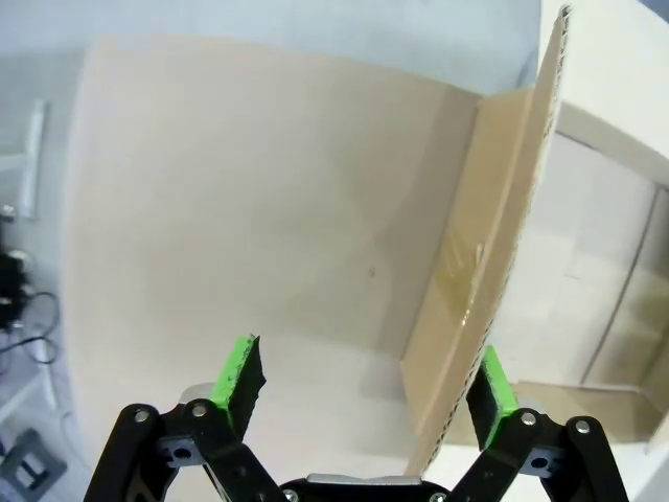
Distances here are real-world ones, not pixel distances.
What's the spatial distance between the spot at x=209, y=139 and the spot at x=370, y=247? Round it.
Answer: around 17 cm
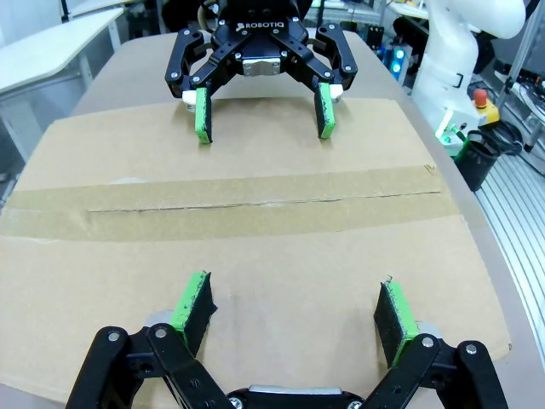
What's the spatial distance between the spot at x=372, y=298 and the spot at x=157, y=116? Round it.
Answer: around 22 cm
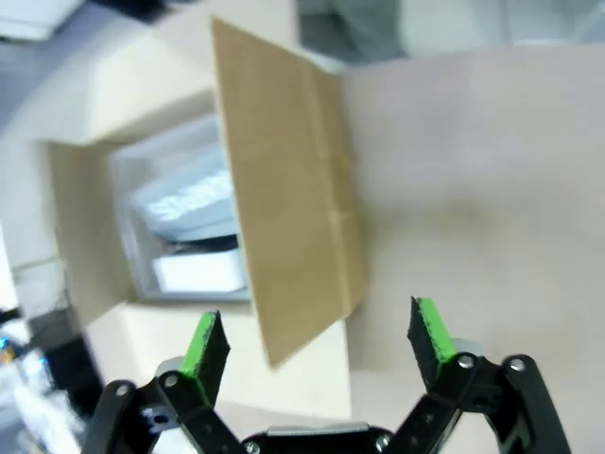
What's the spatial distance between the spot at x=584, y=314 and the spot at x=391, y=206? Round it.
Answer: around 27 cm
